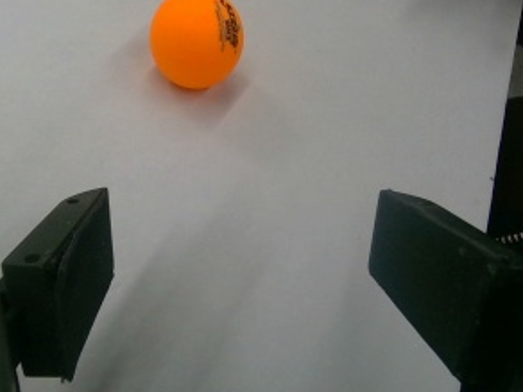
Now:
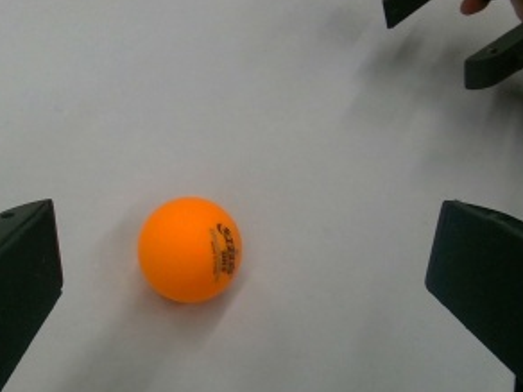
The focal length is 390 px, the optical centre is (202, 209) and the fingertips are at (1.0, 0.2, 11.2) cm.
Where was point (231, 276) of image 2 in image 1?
[236, 53]
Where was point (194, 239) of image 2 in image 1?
[201, 11]
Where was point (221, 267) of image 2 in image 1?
[226, 36]
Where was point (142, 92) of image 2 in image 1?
out of view
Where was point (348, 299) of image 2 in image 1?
[342, 100]
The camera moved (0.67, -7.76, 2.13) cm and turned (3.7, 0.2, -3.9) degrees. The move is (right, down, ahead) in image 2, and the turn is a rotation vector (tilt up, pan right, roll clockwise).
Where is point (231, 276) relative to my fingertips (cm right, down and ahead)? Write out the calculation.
Same point in image 1: (236, 53)
Lens distortion: small
With the camera's turn undone = (236, 53) rotated by (-3.7, -0.2, 3.9) degrees = (243, 84)
Parallax in y = 84 − 276 = -192 px
Pixels from centre = 84 − 209 = -125 px
Depth = (focal length × move down − pixels from centre × move ahead) ÷ parallax = (390 × (-7.76) − (-125) × 2.13) ÷ (-192) = (-3026.4 − (-266.25)) ÷ (-192) = -2760.15 ÷ (-192) = 14.4 cm
Right of the camera = (x − centre x) × depth ÷ focal length = (231 − 202) × 14.4 ÷ 390 = 1.1 cm
Down from the camera = (y − centre y) × depth ÷ focal length = (276 − 209) × 14.4 ÷ 390 = 2.5 cm
Offset = (right, down, depth) − fingertips = (1.1, 2.5, 14.4) − (1.0, 0.2, 11.2) = (0.1, 2.3, 3.2) cm
Between the fingers? no
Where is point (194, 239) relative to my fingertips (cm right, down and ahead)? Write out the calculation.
Same point in image 1: (201, 11)
Lens distortion: small
With the camera's turn undone = (201, 11) rotated by (-3.7, -0.2, 3.9) degrees = (212, 42)
Parallax in y = 42 − 239 = -197 px
Pixels from centre = 42 − 209 = -167 px
Depth = (focal length × move down − pixels from centre × move ahead) ÷ parallax = (390 × (-7.76) − (-167) × 2.13) ÷ (-197) = (-3026.4 − (-355.71)) ÷ (-197) = -2670.69 ÷ (-197) = 13.6 cm
Right of the camera = (x − centre x) × depth ÷ focal length = (194 − 202) × 13.6 ÷ 390 = -0.3 cm
Down from the camera = (y − centre y) × depth ÷ focal length = (239 − 209) × 13.6 ÷ 390 = 1.0 cm
Offset = (right, down, depth) − fingertips = (-0.3, 1.0, 13.6) − (1.0, 0.2, 11.2) = (-1.3, 0.8, 2.4) cm
Between the fingers? no
